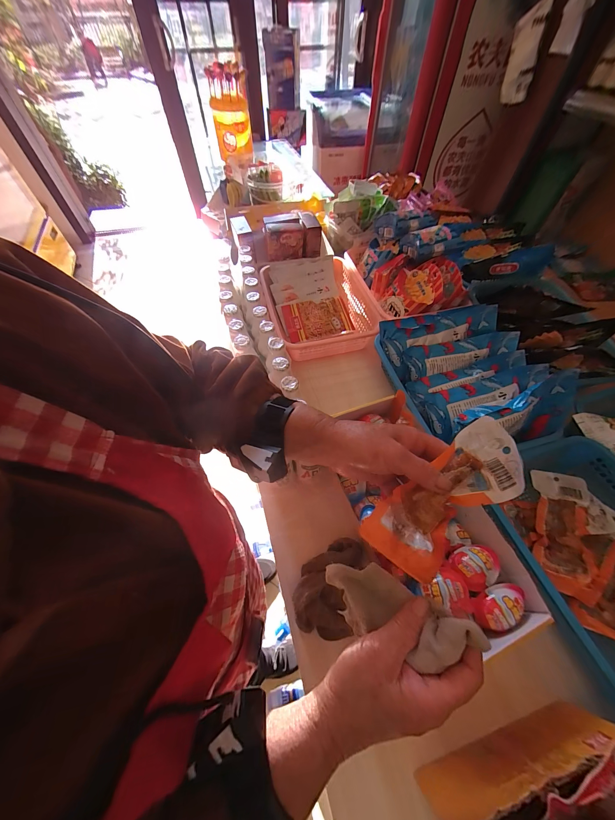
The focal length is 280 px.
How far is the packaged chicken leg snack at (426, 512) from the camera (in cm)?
27.4
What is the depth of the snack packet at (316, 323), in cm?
73.5
